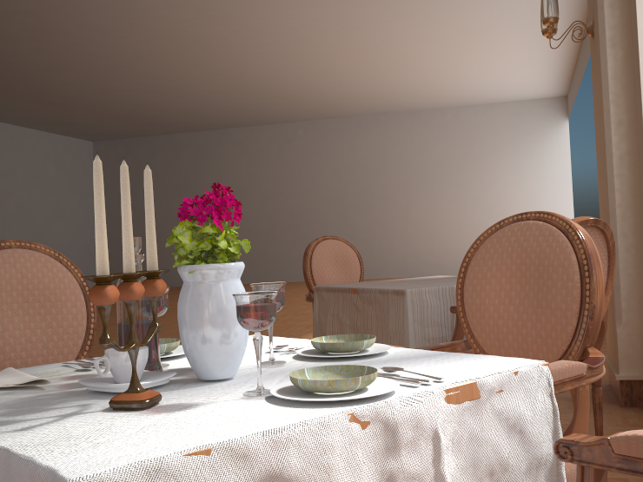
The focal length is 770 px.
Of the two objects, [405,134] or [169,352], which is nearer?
[169,352]

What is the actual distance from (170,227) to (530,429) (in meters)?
19.5

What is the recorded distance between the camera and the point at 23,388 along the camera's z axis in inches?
47.0

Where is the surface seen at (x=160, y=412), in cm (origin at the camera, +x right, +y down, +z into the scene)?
(-20, 21, 96)

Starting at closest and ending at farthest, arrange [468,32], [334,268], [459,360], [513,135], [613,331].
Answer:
[459,360]
[613,331]
[334,268]
[468,32]
[513,135]

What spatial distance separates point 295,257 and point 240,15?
31.8ft

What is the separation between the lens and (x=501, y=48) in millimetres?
12789

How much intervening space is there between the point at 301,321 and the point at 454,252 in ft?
32.5

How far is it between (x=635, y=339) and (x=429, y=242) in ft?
48.2

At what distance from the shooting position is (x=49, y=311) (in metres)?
1.93

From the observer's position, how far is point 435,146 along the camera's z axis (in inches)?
723

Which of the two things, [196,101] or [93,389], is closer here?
[93,389]

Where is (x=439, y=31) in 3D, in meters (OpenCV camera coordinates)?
(1.77, -3.15, 11.57)

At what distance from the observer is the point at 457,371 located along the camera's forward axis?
1141mm

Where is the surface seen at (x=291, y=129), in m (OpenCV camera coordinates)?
(-0.75, -2.79, 19.30)

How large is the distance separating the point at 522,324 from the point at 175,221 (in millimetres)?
18875

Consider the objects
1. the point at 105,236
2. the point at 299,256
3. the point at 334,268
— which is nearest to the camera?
the point at 105,236

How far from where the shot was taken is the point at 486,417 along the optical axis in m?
1.09

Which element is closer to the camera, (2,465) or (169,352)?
(2,465)

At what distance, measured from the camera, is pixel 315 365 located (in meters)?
1.27

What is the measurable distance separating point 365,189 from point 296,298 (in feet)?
20.6

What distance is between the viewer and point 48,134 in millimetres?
18867

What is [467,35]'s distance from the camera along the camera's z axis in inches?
467
